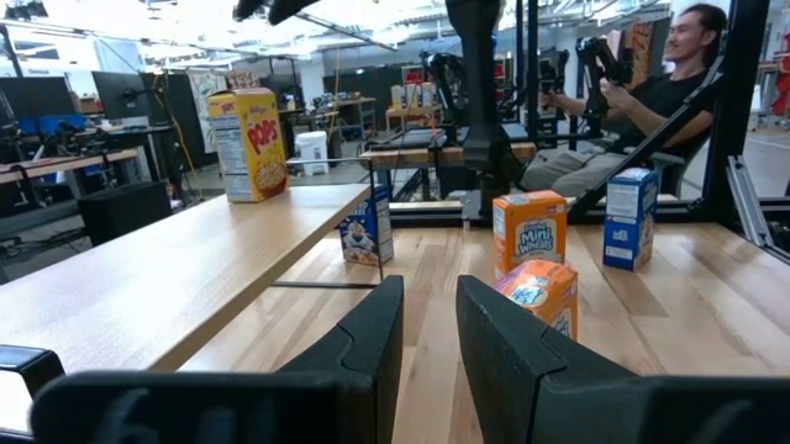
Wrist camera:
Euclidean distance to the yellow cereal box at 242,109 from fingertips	398 mm
